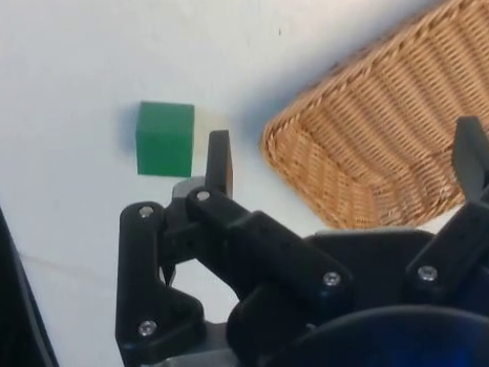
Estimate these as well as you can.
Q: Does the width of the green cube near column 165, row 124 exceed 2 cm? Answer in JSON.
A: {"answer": true}
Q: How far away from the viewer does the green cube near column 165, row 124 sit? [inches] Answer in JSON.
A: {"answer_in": 22.4}
